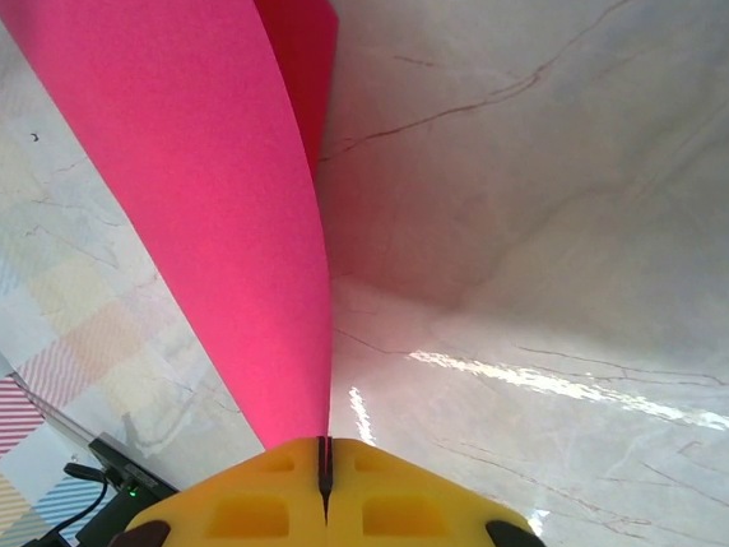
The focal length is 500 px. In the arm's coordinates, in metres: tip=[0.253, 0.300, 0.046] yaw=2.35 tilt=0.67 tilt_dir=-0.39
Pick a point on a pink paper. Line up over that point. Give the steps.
Pink paper: pixel (156, 61)
Where the gripper would land: (420, 343)
Offset right in the picture ≈ -0.066 m
Offset up in the picture ≈ 0.054 m
Picture right, in the arm's axes = (cos(yaw), sin(yaw)) = (cos(2.35), sin(2.35)) = (-0.703, 0.711)
Picture up, in the arm's axes = (-sin(yaw), cos(yaw)) = (-0.711, -0.703)
Move = offset right × picture right + offset up × picture up = -0.066 × (-0.703, 0.711) + 0.054 × (-0.711, -0.703) = (0.008, -0.085) m
New position = tip + move = (0.253, 0.300) + (0.008, -0.085) = (0.261, 0.215) m
Distance to move = √(0.008² + (-0.085)²) = 0.085 m
Lined up before the move (within 0.02 m)? 0.085 ≥ 0.02, so no
